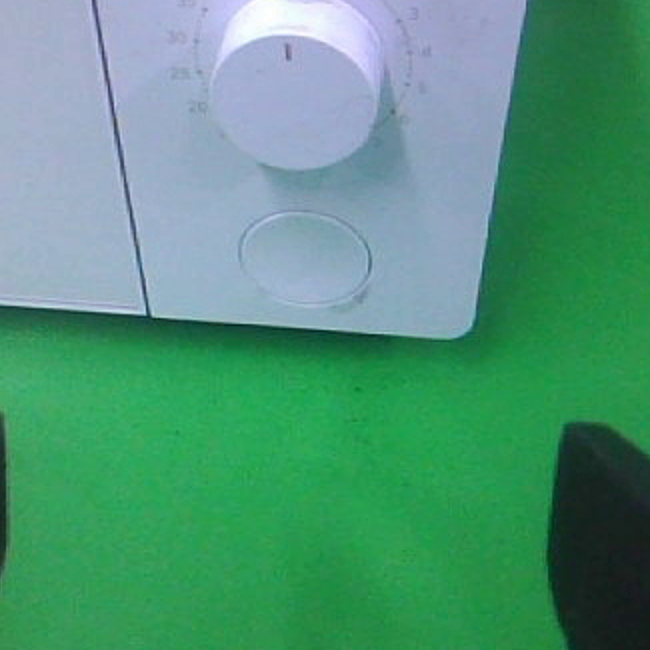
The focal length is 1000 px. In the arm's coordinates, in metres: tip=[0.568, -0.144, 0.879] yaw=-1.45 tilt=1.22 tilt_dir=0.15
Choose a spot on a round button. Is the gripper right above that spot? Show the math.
Round button: at (309, 259)
Going straight down, the gripper lands: below the image
Error right in the image: about 0.003 m
Error up in the image: about 0.124 m
Image right, in the arm's axes = (cos(yaw), sin(yaw)) = (cos(-1.45), sin(-1.45)) = (0.121, -0.993)
Image up, in the arm's axes = (-sin(yaw), cos(yaw)) = (0.993, 0.121)
Move = error right * image right + error up * image up = 0.003 * (0.121, -0.993) + 0.124 * (0.993, 0.121) = (0.123, 0.012) m
New position = tip + move = (0.568, -0.144) + (0.123, 0.012) = (0.691, -0.132) m
Length of the move = sqrt(0.123^2 + 0.012^2) = 0.124 m
Lined up (within 0.02 m)? 0.124 >= 0.02, so no
